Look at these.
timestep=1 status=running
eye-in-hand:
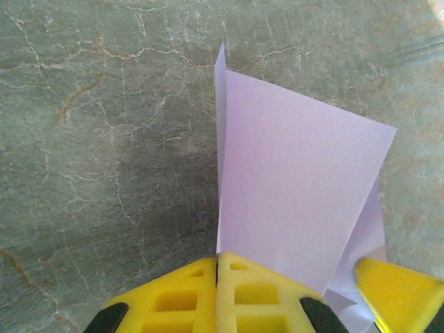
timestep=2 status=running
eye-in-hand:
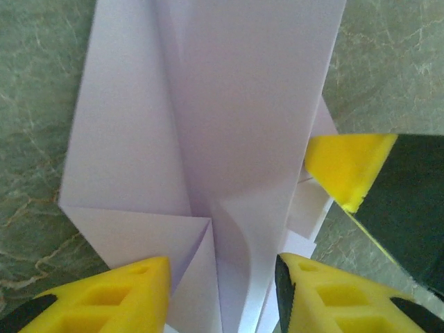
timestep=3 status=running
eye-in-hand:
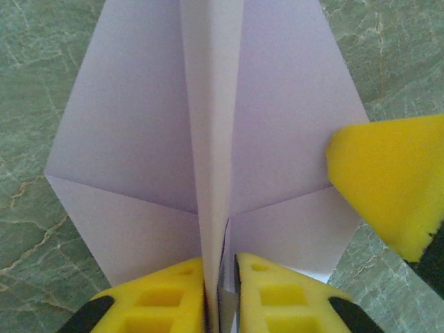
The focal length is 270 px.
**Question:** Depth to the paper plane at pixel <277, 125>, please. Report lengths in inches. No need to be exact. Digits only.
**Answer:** 4

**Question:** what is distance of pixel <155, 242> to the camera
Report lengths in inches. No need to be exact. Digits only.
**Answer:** 4

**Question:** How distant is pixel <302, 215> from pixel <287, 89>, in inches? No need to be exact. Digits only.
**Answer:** 2

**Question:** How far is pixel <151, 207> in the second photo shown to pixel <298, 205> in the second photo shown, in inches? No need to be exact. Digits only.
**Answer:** 3

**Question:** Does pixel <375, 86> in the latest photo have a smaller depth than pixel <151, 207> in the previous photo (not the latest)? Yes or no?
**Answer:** no

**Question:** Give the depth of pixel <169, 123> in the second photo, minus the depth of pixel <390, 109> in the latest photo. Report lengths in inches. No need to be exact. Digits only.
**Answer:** -1

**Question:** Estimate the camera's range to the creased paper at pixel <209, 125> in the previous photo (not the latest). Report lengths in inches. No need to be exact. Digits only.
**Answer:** 4

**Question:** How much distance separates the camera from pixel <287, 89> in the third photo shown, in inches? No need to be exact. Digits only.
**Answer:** 4

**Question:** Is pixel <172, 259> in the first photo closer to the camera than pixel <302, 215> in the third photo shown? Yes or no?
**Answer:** no

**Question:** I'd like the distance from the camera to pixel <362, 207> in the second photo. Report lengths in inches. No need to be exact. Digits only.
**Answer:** 4

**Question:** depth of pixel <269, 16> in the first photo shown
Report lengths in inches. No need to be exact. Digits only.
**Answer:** 8

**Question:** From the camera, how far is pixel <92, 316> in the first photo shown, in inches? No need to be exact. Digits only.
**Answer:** 4

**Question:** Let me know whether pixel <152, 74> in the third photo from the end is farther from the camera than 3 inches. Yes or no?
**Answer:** yes

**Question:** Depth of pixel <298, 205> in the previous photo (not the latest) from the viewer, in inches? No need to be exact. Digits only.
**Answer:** 5

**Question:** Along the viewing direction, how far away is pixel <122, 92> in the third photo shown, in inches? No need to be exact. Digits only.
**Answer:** 4

